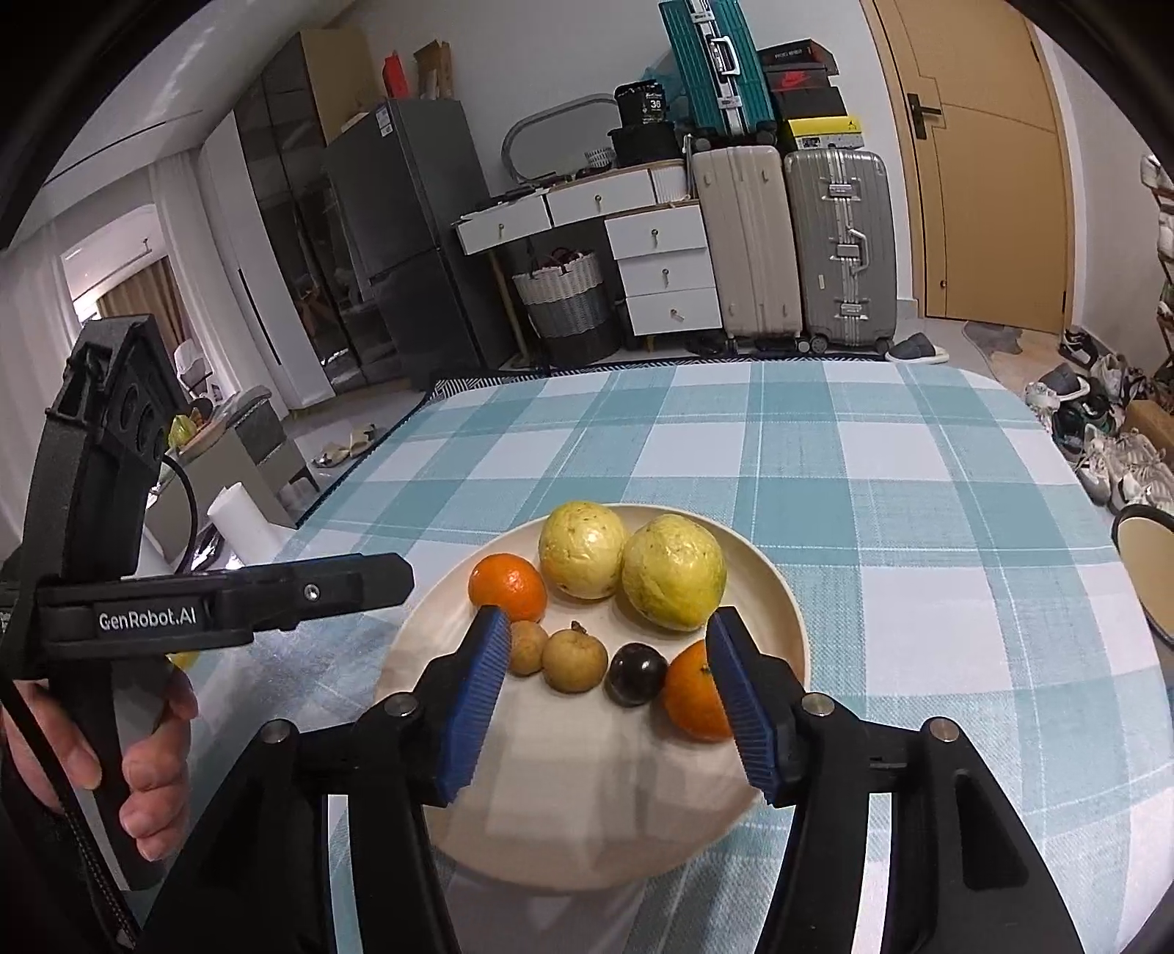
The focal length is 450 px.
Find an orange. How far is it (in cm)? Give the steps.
Pixel: (507, 581)
Edges: (474, 569), (546, 604)
Size in the image = √((546 - 474)² + (604 - 569)²) = 80 px
Actual size ≈ 4.0 cm
Distance from the camera = focal length × actual size / size in the image = 450 × 4.0 / 80 = 22.5 cm
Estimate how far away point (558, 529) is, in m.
0.22
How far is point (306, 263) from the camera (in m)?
1.84
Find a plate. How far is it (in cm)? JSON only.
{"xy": [588, 793], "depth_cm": 15.5}
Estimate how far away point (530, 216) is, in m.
1.39
